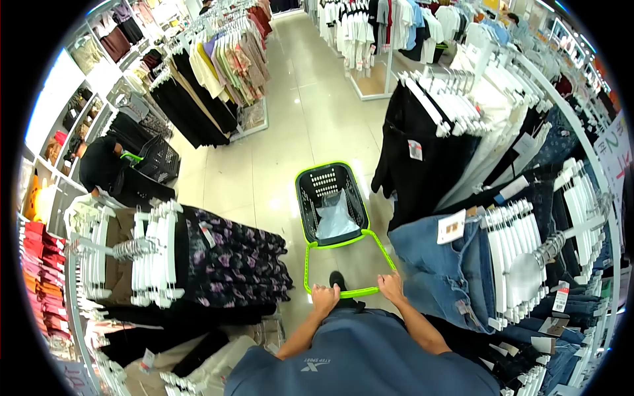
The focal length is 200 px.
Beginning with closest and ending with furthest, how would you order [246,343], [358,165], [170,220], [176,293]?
[176,293], [170,220], [246,343], [358,165]

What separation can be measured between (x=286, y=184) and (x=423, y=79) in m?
1.516

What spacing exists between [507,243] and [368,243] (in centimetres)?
123.1

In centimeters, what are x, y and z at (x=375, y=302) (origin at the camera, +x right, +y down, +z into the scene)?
(34.5, 65.0, 133.1)

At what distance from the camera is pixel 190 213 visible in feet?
1.816

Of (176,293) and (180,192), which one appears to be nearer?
(176,293)

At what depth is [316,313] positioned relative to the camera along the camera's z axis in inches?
23.10

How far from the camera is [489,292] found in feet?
1.171

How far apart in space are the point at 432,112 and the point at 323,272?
1350mm

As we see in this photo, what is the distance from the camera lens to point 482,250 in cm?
39.8

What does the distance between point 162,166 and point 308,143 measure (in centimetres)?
195.8

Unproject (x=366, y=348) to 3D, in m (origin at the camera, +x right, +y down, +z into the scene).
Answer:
(0.065, 0.227, 0.281)

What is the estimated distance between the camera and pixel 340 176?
4.654ft

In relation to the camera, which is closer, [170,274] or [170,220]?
[170,274]

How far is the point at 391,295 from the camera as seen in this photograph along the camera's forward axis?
0.602 meters

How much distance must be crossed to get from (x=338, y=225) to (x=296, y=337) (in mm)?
969

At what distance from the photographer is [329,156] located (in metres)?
1.938

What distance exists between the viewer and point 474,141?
501mm

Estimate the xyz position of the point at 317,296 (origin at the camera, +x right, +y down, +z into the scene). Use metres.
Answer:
(-0.032, 0.273, 0.621)

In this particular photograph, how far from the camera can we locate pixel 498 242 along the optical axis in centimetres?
33.1

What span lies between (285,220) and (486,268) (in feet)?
5.163

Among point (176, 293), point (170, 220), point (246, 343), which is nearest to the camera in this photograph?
point (176, 293)

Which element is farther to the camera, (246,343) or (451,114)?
(246,343)
